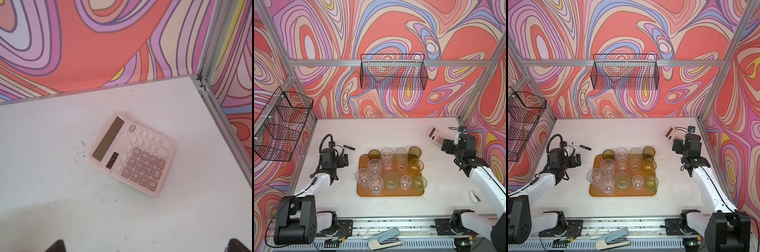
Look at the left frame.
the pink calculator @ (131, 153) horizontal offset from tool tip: 19mm left
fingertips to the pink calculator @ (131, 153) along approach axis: 225mm
